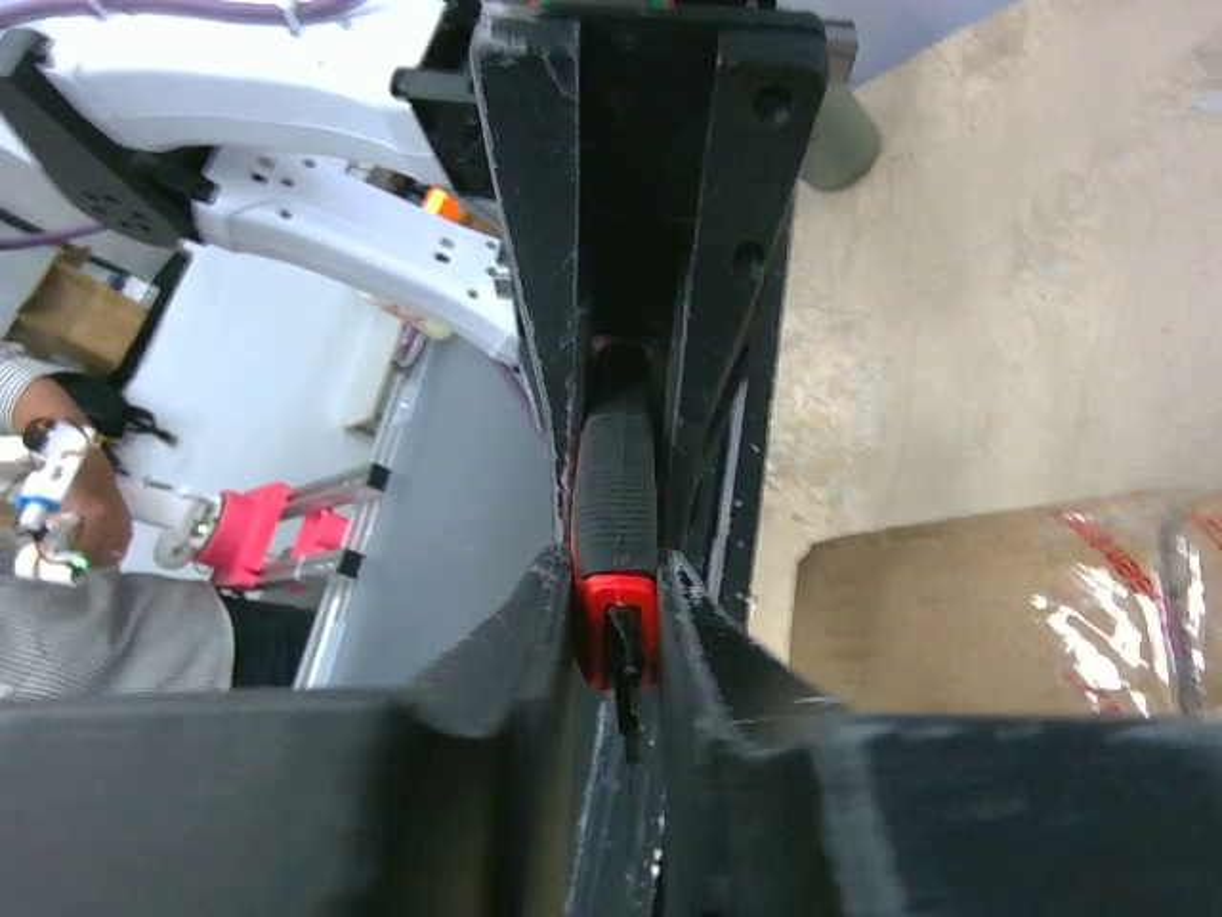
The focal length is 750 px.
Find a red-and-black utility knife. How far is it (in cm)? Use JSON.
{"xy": [613, 533], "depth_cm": 13.8}
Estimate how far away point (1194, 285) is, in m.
0.35
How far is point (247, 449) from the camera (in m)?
1.98
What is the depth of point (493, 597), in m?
0.66
